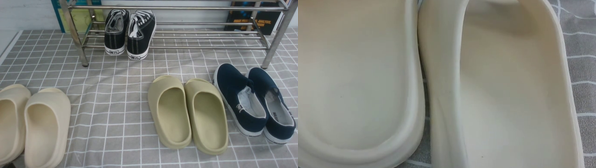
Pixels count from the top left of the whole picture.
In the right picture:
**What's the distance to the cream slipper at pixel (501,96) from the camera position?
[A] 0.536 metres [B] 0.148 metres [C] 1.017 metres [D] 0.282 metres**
D

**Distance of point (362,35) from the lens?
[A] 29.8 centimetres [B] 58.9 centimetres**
A

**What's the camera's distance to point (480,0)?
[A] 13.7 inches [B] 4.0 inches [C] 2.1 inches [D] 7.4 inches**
A

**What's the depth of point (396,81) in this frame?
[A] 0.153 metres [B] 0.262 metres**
B

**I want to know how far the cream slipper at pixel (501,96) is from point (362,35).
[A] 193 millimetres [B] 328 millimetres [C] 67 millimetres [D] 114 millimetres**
D

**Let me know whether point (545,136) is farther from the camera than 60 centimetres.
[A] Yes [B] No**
B

